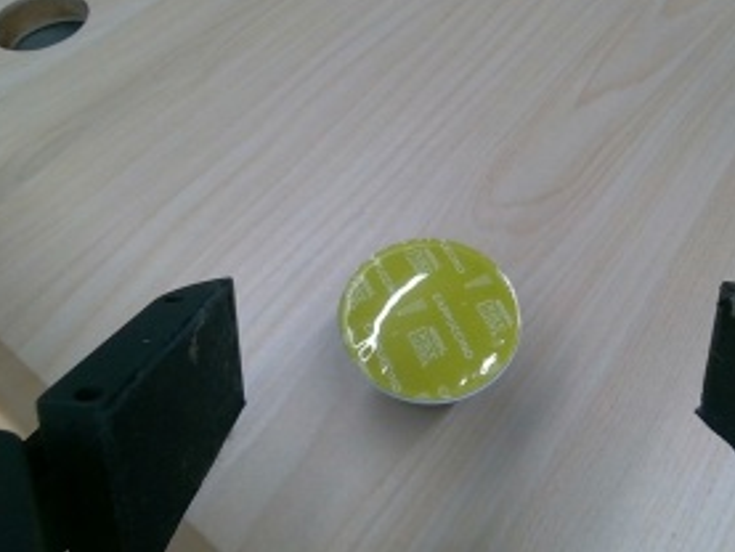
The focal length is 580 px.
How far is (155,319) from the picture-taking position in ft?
0.28

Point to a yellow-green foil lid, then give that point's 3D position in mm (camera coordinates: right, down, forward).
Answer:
(431,319), at (19, 13, 167)

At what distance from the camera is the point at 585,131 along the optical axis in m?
0.25

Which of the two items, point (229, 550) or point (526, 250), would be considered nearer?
point (229, 550)

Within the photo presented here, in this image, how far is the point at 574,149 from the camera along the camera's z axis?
0.25 m

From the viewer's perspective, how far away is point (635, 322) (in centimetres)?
20.0

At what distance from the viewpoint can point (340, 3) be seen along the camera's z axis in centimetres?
31.1

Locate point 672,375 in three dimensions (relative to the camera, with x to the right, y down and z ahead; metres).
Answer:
(0.105, 0.034, 0.189)

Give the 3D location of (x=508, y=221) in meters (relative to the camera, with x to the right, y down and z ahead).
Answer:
(0.057, -0.022, 0.228)

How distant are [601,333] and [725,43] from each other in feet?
0.61

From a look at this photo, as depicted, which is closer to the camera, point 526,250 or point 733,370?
point 733,370

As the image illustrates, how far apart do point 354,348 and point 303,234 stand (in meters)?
0.08

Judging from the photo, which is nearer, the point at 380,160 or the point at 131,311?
the point at 131,311

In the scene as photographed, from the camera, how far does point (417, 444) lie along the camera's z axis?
0.18 metres

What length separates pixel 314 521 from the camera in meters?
0.18

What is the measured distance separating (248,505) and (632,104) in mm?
233

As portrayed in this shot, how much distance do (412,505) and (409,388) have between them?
0.04 metres

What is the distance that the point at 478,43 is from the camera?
0.29m
